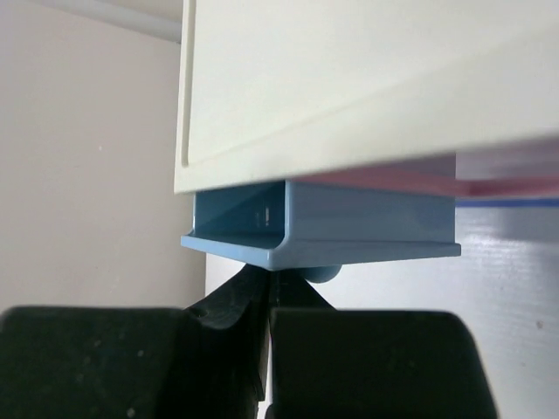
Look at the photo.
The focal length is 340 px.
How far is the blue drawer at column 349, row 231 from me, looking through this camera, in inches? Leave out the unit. 4.3
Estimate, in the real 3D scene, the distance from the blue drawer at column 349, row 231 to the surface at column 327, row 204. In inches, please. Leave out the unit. 0.5
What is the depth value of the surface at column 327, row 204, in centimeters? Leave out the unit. 10.4
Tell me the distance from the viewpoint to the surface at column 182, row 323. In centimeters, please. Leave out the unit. 3.4
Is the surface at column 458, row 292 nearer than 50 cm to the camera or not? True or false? true
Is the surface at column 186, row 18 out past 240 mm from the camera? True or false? false
